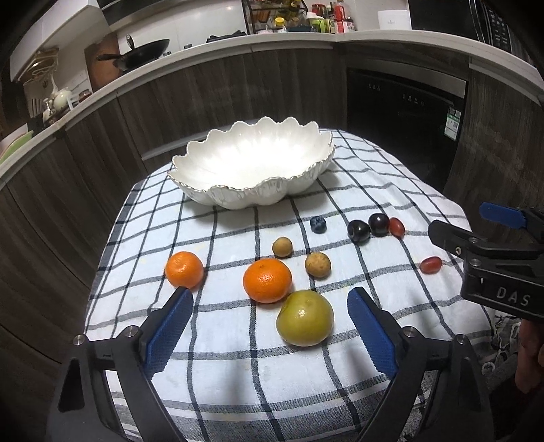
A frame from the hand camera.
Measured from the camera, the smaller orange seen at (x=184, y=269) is twenty-one centimetres away.
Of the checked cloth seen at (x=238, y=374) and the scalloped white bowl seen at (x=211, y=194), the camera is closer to the checked cloth.
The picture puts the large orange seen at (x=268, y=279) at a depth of eighteen centimetres.
